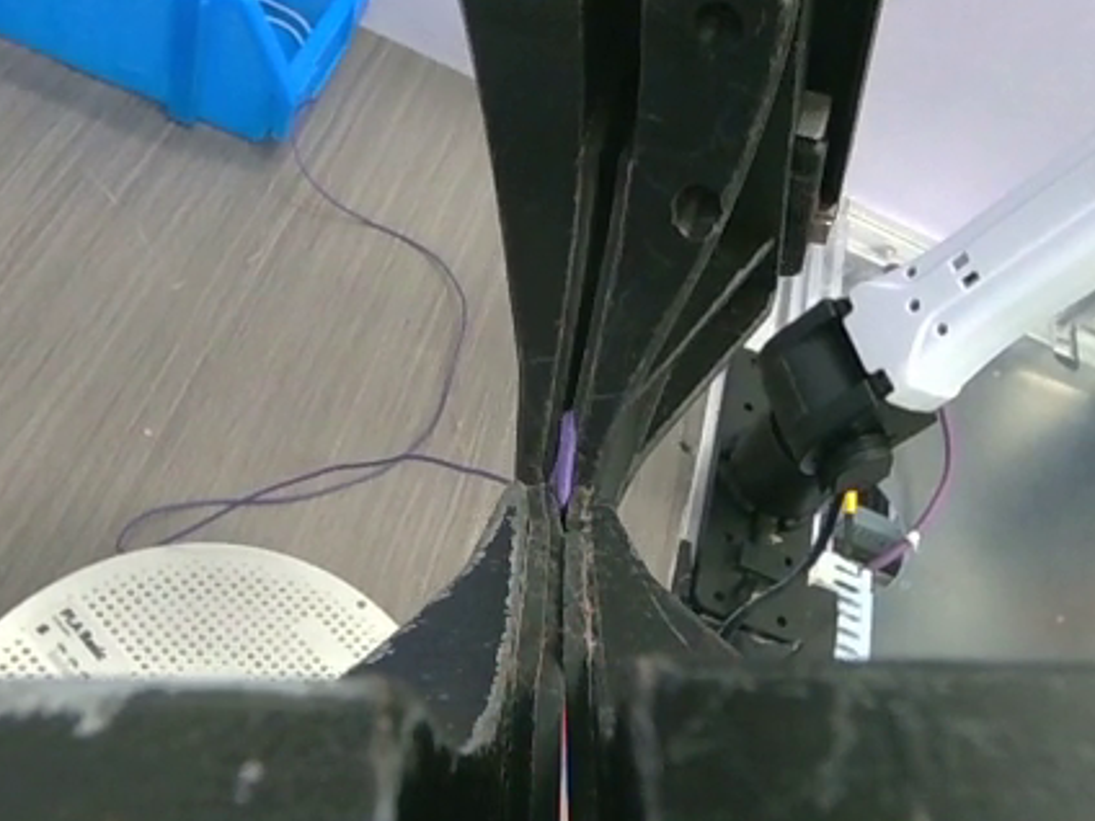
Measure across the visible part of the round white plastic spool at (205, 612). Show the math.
Actual span: about 14.2 cm
Opposite edges: (14, 611), (386, 614)
Span in the image = sqrt((386 - 14)^2 + (614 - 611)^2) = 372 px
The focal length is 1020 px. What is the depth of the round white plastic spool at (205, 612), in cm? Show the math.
Distance = focal length * actual span / span in the image = 1020 * 14.2 / 372 = 38.9 cm
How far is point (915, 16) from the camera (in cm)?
70.9
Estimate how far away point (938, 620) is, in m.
0.63
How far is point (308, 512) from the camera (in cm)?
51.9
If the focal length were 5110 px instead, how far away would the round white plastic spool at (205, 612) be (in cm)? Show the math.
Distance = focal length * actual span / span in the image = 5110 * 14.2 / 372 = 195.1 cm
